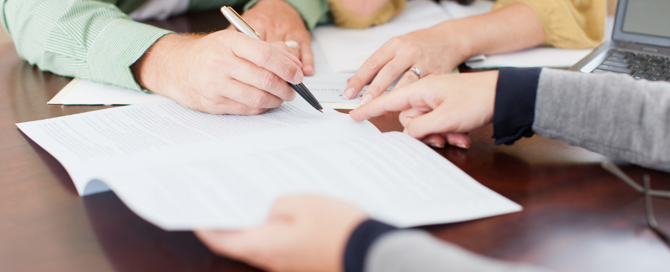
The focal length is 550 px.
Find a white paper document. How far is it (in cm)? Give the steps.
Location: (255, 164)
Opposite edges: (17, 124), (520, 209)
Size in the image = √((520 - 17)² + (209 - 124)²) = 510 px
Real size ≈ 37.1 cm
Distance from the camera = focal length × real size / size in the image = 550 × 37.1 / 510 = 40.0 cm
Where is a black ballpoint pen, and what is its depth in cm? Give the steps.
Location: (255, 35)
Opposite edges: (223, 6), (324, 112)
Size in the image = √((324 - 223)² + (112 - 6)²) = 146 px
Real size ≈ 14.1 cm
Distance from the camera = focal length × real size / size in the image = 550 × 14.1 / 146 = 53.1 cm
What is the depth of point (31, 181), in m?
0.421
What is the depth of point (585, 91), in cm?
41.8
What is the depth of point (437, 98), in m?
0.451
